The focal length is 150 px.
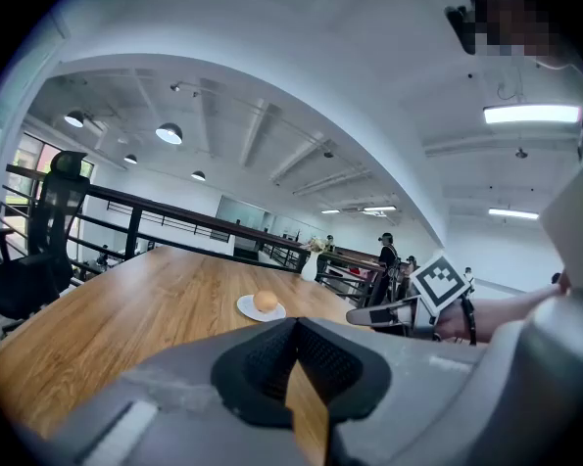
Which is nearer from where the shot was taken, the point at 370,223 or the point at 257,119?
the point at 257,119

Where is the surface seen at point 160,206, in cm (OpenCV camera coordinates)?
(-83.3, -18.1, 75.4)

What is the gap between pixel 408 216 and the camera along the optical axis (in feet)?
14.620

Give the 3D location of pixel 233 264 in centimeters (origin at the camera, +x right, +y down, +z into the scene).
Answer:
(-34.3, 18.8, 83.0)

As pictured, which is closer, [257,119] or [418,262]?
[257,119]

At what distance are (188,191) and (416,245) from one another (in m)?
8.376

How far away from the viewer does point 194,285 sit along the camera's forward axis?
0.428 metres

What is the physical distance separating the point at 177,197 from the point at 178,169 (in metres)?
1.085

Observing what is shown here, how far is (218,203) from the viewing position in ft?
18.017

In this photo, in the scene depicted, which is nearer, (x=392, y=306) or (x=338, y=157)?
(x=392, y=306)

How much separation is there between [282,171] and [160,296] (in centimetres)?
535.2

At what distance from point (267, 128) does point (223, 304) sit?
171.31 inches

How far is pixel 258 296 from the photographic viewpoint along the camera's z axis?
404 millimetres

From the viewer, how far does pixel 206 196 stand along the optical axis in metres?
5.285

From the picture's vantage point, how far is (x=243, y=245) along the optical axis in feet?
19.336

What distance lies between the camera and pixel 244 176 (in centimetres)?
573.2

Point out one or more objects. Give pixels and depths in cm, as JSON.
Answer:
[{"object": "bun", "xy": [265, 301], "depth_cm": 39.3}]

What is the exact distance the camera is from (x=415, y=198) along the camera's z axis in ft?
6.516
